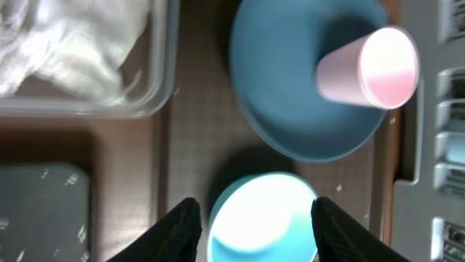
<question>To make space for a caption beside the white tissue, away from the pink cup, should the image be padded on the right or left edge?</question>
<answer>left</answer>
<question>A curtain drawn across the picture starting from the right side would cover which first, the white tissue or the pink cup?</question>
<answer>the pink cup</answer>
